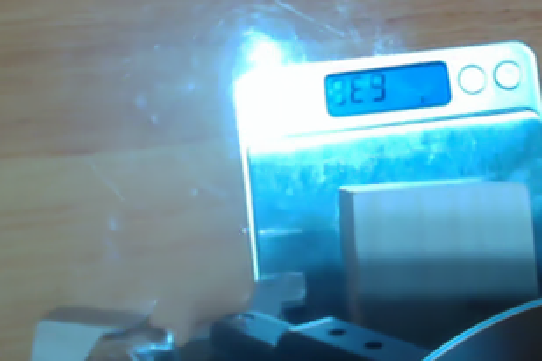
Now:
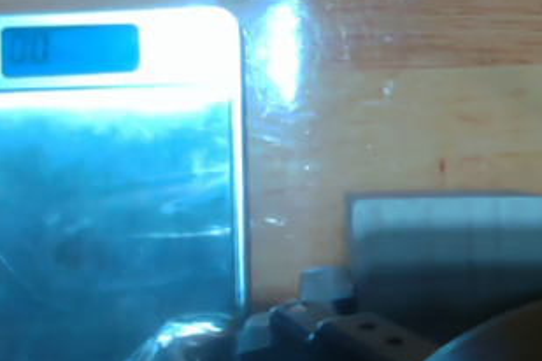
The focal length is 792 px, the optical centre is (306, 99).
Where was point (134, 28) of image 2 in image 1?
[442, 65]
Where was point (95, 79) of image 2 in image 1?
[415, 114]
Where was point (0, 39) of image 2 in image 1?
[324, 84]
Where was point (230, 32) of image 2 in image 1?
[529, 62]
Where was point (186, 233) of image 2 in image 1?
hidden
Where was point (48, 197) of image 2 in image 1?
hidden
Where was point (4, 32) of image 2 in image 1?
[327, 77]
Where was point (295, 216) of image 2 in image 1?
out of view
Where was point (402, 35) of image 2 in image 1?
out of view
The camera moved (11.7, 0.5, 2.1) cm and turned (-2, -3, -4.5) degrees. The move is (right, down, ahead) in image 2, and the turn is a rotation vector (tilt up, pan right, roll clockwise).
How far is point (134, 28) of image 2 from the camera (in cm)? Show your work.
Match in image 1: (442, 65)
Lens distortion: small
Without the rotation = (442, 65) rotated by (2, 3, 4.5) degrees = (489, 49)
Parallax in x = 489 − 134 = 355 px
Pixels from centre = 489 − 306 = 183 px
Depth = (focal length × move right − pixels from centre × move ahead) / parallax = (792 × 11.7 − 183 × 2.1) / 355 = (9266.4 − 384.3) / 355 = 8882.1 / 355 = 25.0 cm
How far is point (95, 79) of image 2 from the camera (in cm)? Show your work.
Match in image 1: (415, 114)
Lens distortion: small
Without the rotation = (415, 114) rotated by (2, 3, 4.5) degrees = (457, 97)
Parallax in x = 457 − 95 = 362 px
Pixels from centre = 457 − 306 = 151 px
Depth = (focal length × move right − pixels from centre × move ahead) / parallax = (792 × 11.7 − 151 × 2.1) / 362 = (9266.4 − 317.1) / 362 = 8949.3 / 362 = 24.7 cm
